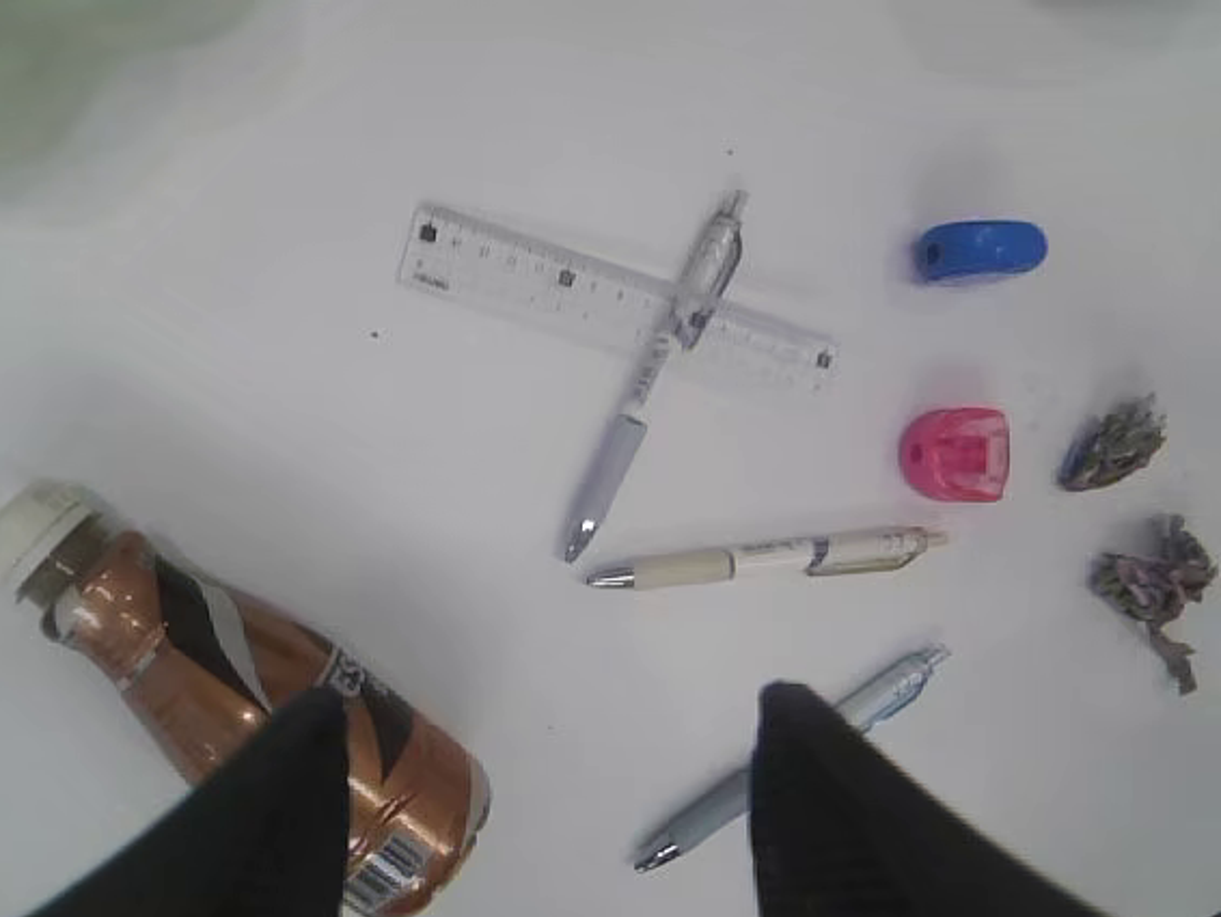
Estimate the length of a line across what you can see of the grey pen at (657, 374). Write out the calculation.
Physical size ≈ 14.9 cm
Endpoints: (565, 558), (746, 197)
Size in pixels = √((746 - 565)² + (558 - 197)²) = 404 px
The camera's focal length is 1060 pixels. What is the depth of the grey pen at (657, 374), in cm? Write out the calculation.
Distance = focal length · physical size / size in pixels = 1060 · 14.9 / 404 = 39.1 cm
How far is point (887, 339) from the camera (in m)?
0.41
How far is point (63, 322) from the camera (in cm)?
32.9
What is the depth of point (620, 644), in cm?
38.4
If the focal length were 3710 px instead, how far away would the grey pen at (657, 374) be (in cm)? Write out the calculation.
Distance = focal length · physical size / size in pixels = 3710 · 14.9 / 404 = 136.8 cm
